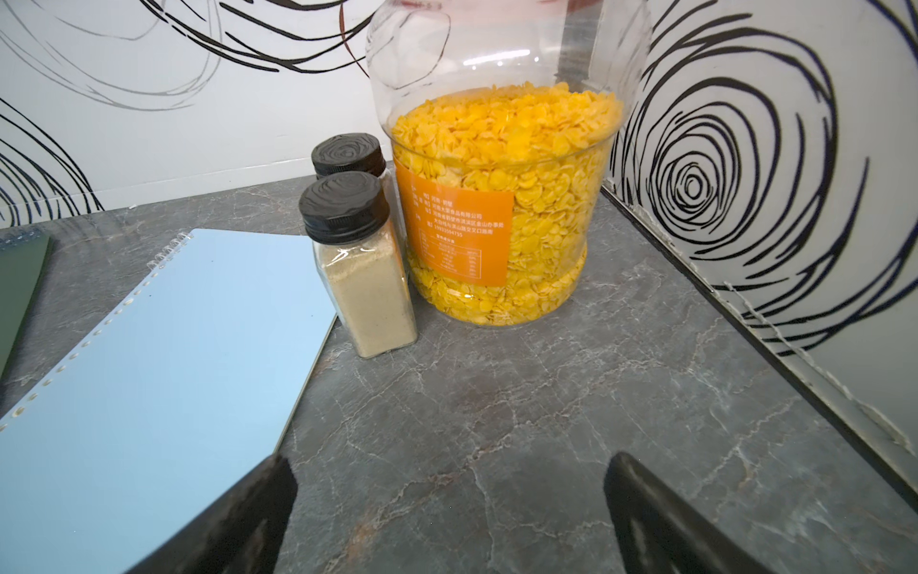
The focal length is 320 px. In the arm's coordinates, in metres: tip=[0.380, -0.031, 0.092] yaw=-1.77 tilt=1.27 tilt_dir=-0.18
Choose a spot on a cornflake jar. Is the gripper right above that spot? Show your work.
Cornflake jar: pixel (502, 198)
Where the gripper would land: (457, 535)
Gap right in the picture ≈ 0.024 m
Gap up in the picture ≈ 0.104 m
Picture right, in the arm's axes = (cos(yaw), sin(yaw)) = (cos(-1.77), sin(-1.77)) = (-0.198, -0.980)
Picture up, in the arm's axes = (-sin(yaw), cos(yaw)) = (0.980, -0.198)
Move = gap right × picture right + gap up × picture up = 0.024 × (-0.198, -0.980) + 0.104 × (0.980, -0.198) = (0.097, -0.044) m
New position = tip + move = (0.380, -0.031) + (0.097, -0.044) = (0.477, -0.075) m
Distance to move = √(0.097² + (-0.044)²) = 0.107 m
Lined up (within 0.02 m)? 0.107 ≥ 0.02, so no
